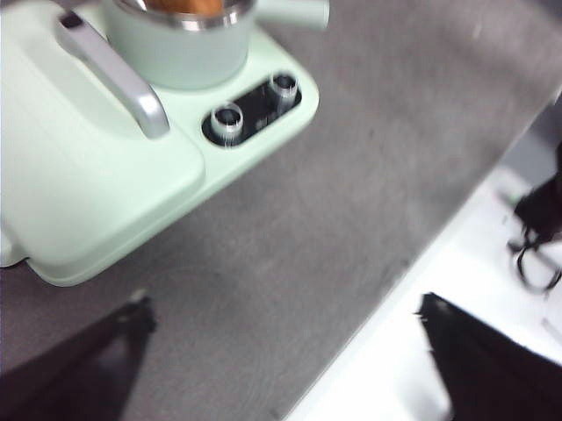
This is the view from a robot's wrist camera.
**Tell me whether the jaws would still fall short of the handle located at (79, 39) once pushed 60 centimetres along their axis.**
no

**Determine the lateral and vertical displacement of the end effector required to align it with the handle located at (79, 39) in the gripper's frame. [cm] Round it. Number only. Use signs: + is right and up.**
-18, +9

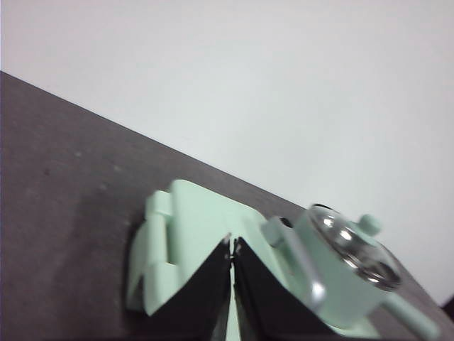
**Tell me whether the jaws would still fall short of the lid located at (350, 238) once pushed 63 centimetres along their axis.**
no

